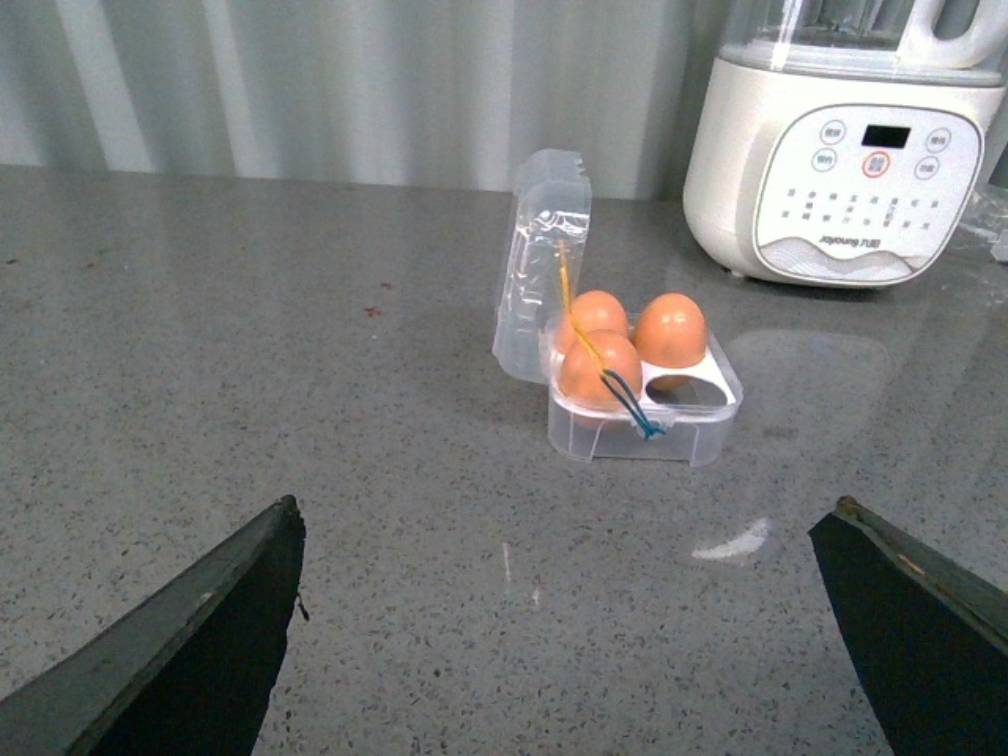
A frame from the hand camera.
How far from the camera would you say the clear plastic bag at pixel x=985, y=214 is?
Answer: Approx. 26.0 inches
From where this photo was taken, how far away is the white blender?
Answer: Approx. 17.7 inches
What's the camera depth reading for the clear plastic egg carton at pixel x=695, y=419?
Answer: Approx. 12.3 inches
